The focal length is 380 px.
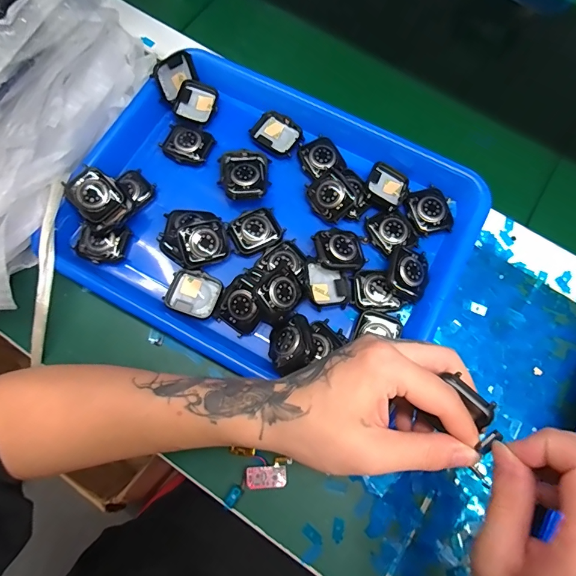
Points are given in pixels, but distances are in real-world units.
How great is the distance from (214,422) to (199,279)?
14.1 cm

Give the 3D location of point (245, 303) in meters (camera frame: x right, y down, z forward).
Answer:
(-0.034, 0.012, 0.307)

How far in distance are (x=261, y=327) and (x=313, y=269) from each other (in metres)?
0.067

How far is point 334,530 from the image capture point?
0.287 metres

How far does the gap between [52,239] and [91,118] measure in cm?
11.0

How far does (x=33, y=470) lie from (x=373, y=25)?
2.258ft

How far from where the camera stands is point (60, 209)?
1.062 feet

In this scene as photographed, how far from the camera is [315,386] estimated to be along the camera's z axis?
0.215 meters

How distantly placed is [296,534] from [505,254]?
0.972 ft

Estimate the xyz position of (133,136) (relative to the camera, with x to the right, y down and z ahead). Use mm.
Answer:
(-146, -142, 358)

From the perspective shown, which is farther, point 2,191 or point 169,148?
point 169,148

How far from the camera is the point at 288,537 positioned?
0.944ft

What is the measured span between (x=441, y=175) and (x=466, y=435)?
0.240 meters

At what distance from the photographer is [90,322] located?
0.325 m

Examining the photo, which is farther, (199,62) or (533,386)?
(199,62)

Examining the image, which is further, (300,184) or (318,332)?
(300,184)

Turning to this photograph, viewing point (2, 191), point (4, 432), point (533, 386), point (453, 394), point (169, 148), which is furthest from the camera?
point (169, 148)

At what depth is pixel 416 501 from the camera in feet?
0.963

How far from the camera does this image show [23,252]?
33.1 cm

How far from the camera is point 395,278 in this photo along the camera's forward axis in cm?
31.6

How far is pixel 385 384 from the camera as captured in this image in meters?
0.202

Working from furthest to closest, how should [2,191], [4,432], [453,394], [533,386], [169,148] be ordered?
[169,148] > [533,386] > [2,191] > [4,432] > [453,394]

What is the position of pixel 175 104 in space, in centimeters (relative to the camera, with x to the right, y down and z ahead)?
(-10.9, -17.8, 36.8)
